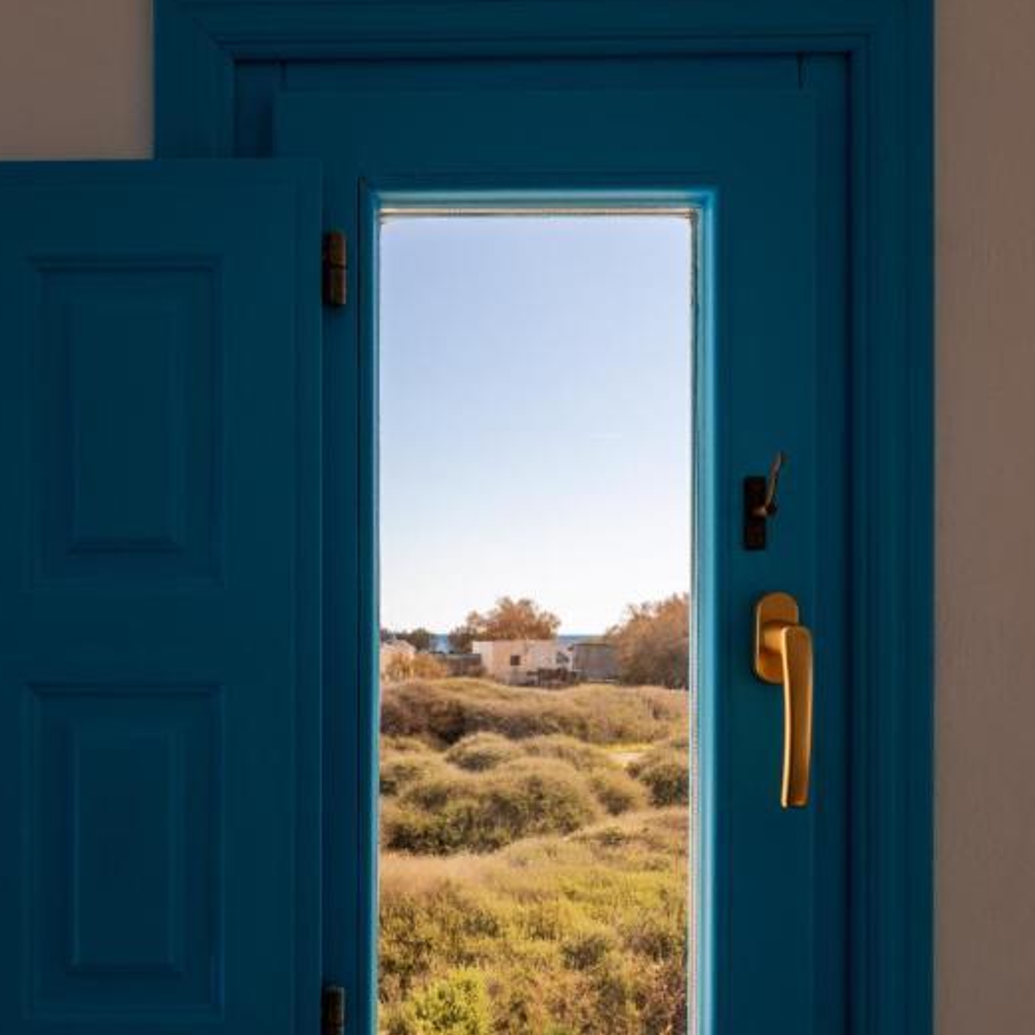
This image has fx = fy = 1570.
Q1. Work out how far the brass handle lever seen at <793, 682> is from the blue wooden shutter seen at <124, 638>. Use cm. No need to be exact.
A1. About 44 cm apart.

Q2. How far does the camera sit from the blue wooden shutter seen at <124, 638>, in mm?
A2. Somewhere near 1048 mm.

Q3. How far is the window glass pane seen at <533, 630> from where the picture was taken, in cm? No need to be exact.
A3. Looks like 110 cm.

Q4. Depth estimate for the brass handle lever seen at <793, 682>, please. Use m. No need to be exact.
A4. It's about 1.03 m away.

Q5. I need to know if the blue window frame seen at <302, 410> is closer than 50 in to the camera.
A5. yes

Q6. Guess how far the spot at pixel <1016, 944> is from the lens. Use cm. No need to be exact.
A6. It's about 108 cm away.

